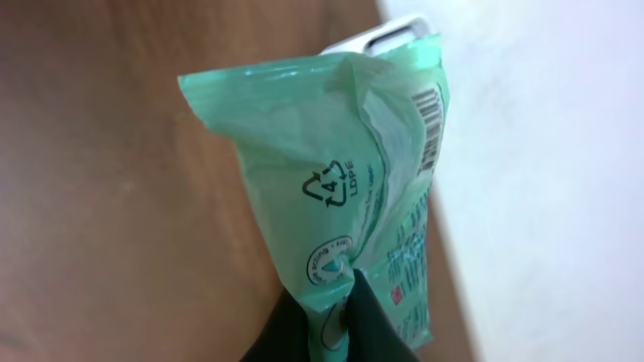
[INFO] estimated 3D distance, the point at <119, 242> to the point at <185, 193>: 2.8 inches
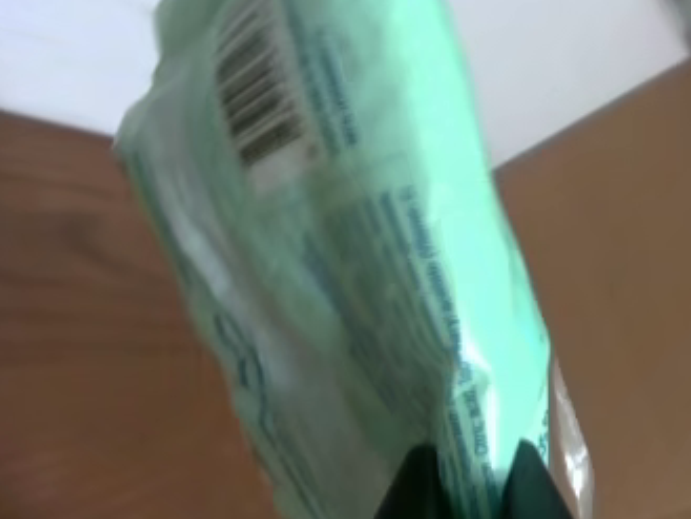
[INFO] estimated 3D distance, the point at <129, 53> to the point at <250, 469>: 11.0 inches
